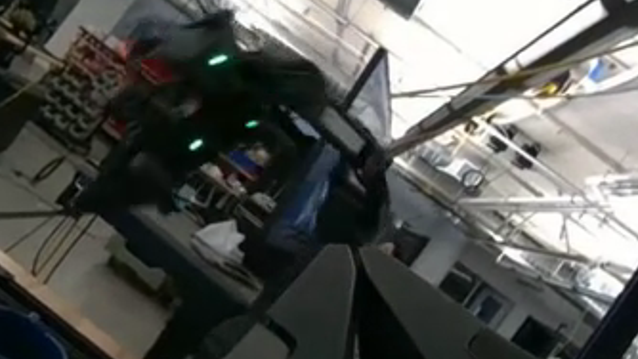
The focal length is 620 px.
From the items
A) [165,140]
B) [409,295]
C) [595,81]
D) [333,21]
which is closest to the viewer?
[409,295]

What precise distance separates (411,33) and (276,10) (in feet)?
3.71

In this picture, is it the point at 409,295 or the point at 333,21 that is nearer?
the point at 409,295

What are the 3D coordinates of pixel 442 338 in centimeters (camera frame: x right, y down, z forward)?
(1.4, 1.8, 7.1)

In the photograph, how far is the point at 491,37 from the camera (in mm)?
4351

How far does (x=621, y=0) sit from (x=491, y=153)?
9.437 feet

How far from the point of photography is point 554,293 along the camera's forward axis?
15.806ft

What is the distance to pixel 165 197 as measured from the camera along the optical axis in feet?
1.84

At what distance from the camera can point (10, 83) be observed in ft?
14.68

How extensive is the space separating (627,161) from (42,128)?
14.866 feet

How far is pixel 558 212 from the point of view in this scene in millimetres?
4866

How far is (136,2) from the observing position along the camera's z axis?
16.118ft

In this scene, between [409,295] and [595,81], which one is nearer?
[409,295]

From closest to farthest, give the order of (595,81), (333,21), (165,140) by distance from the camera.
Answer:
(165,140) < (595,81) < (333,21)

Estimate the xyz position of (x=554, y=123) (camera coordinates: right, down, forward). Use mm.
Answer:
(1876, -452, 4973)

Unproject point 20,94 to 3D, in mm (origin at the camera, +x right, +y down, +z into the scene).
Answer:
(-2201, -626, 4450)

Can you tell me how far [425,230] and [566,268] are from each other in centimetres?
110.2

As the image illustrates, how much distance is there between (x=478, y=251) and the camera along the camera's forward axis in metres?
4.97

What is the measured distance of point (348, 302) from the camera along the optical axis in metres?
0.08

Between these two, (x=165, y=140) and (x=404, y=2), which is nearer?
(x=165, y=140)

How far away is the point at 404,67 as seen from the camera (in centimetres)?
499.2

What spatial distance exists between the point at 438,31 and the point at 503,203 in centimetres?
143.5

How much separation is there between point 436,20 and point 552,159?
4.742 feet
